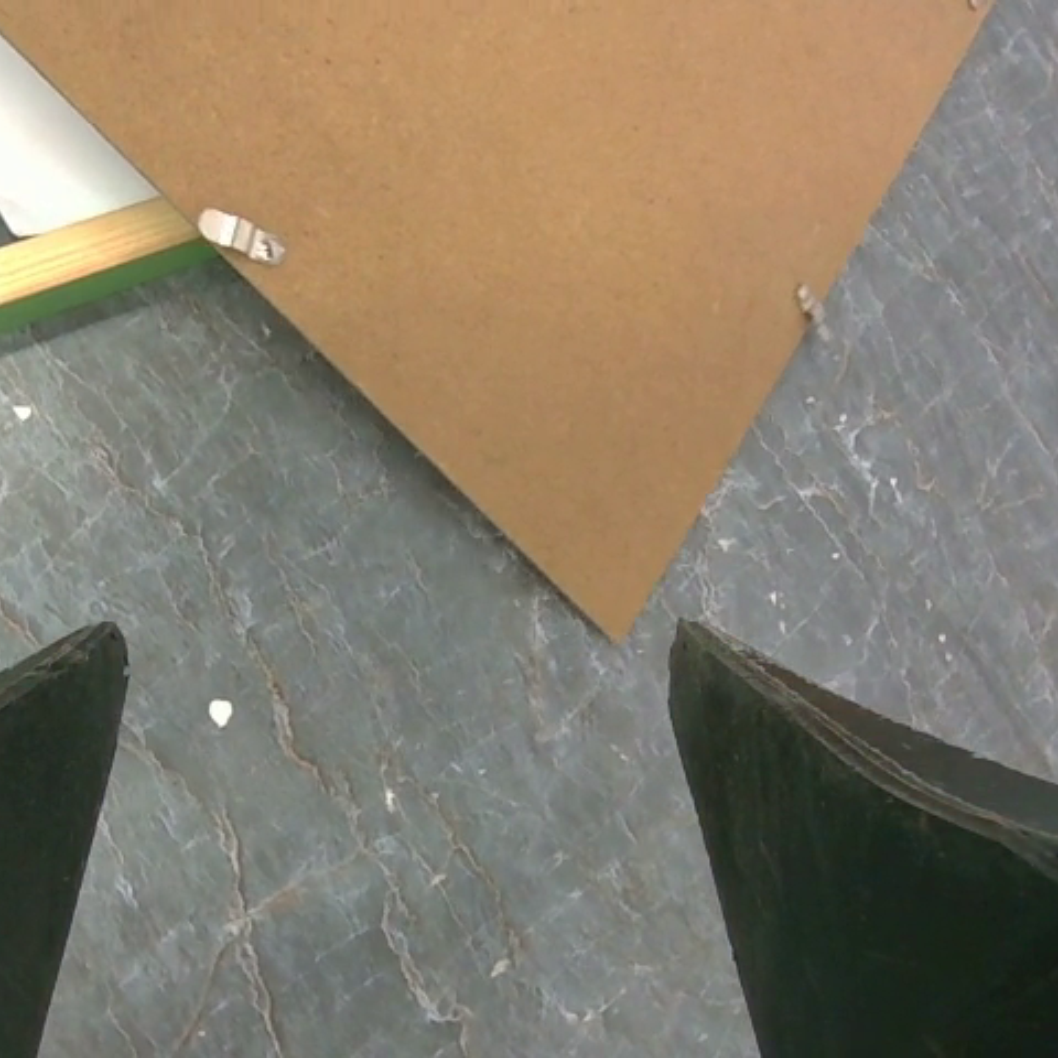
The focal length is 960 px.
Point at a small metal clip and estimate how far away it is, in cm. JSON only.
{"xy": [228, 230], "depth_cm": 23.1}
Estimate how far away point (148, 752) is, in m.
0.255
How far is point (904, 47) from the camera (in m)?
0.374
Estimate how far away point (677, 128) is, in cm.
30.4
